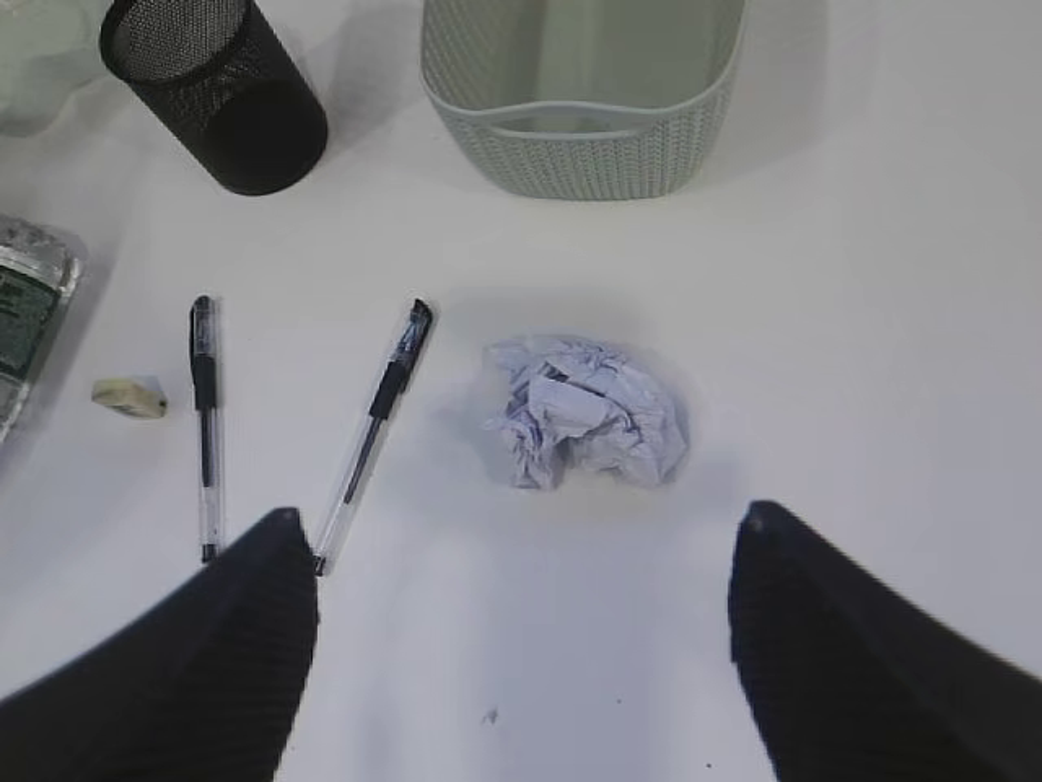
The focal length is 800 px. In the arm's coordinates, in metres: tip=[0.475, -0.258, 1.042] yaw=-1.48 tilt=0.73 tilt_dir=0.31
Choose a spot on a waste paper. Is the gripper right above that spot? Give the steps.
Waste paper: at (586, 416)
Where the gripper would land: (618, 569)
Gap right in the image ≈ -0.009 m
Gap up in the image ≈ 0.065 m
Image right, in the arm's axes = (cos(yaw), sin(yaw)) = (cos(-1.48), sin(-1.48)) = (0.091, -0.996)
Image up, in the arm's axes = (-sin(yaw), cos(yaw)) = (0.996, 0.091)
Move = gap right * image right + gap up * image up = -0.009 * (0.091, -0.996) + 0.065 * (0.996, 0.091) = (0.064, 0.015) m
Goal = tip + move = (0.475, -0.258) + (0.064, 0.015) = (0.539, -0.243) m
Length of the move = sqrt(0.064^2 + 0.015^2) = 0.066 m
Lined up (within 0.02 m)? 0.066 >= 0.02, so no
